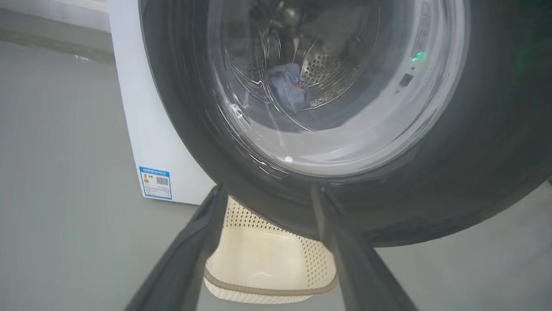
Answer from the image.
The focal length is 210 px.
far object pixel 399,251 vs pixel 47,206:
pixel 399,251
pixel 70,238 distance to camera:
419 millimeters
nearer the camera, pixel 98,261 or pixel 159,40:
pixel 159,40
pixel 78,246 distance from viewpoint:
412 millimeters
sensor-to-pixel 176,72 distance:
306 millimeters
